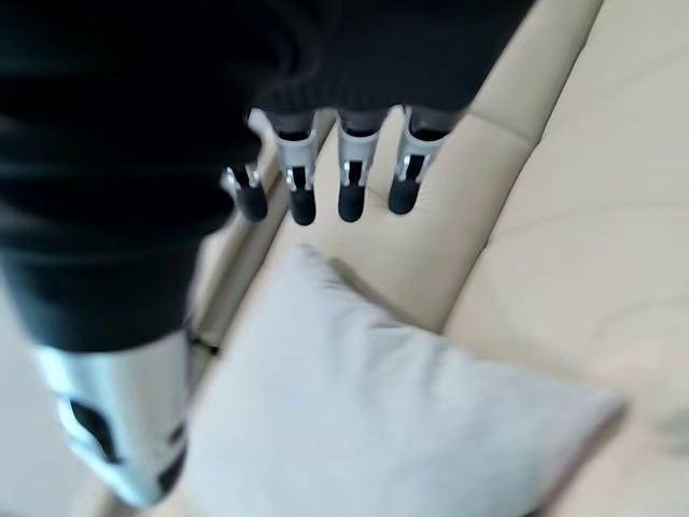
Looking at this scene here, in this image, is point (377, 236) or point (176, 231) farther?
point (377, 236)

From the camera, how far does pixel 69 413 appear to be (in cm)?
6.3

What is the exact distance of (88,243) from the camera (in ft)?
0.156

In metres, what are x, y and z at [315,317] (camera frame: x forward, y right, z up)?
(0.427, -0.015, -0.053)

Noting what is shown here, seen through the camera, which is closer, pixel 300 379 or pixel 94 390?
pixel 94 390

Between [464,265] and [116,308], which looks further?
[464,265]

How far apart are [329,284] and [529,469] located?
11.18 inches

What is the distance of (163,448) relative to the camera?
76 millimetres

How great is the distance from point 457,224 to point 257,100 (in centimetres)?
48.1

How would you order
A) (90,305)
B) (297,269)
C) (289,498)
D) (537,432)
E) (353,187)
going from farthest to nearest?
1. (297,269)
2. (289,498)
3. (537,432)
4. (353,187)
5. (90,305)

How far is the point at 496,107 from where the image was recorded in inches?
19.73

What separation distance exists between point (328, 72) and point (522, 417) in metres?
0.274

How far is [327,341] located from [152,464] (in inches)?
12.89

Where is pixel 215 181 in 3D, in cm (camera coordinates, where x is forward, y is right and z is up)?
(5.6, -1.8, 1.5)

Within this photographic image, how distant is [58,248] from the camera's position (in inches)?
1.84

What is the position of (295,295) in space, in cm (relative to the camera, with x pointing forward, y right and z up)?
(46.3, -4.5, -2.8)

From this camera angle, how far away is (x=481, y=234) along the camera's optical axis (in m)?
0.488

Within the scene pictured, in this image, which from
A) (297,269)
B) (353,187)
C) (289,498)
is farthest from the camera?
(297,269)

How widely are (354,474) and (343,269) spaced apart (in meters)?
0.288

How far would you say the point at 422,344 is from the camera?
0.342 meters

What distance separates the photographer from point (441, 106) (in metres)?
0.082

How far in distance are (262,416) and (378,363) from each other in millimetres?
160

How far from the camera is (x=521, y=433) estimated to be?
0.248 metres
